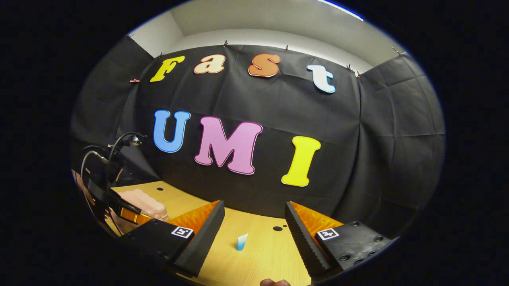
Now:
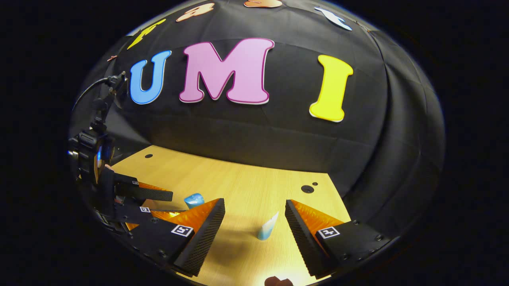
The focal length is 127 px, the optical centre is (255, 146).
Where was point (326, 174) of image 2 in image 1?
hidden
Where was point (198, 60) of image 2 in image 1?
[210, 133]
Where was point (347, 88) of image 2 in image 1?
[313, 161]
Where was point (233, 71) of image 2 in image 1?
[233, 149]
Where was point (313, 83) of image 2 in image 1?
[286, 160]
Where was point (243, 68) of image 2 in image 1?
[239, 148]
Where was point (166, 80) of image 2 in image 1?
[185, 139]
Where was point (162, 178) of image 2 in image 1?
[173, 209]
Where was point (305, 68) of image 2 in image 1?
[282, 149]
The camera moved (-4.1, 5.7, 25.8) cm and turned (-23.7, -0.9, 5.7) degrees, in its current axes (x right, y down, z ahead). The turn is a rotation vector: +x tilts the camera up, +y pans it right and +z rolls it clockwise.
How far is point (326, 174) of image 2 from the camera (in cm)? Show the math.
Same point in image 1: hidden, so can't triangulate
Depth by eye ≈ 56.7 cm
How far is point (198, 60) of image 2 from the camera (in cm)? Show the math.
Same point in image 1: (210, 133)
Lens distortion: too large to triangulate
Depth by eye ≈ 34.8 cm
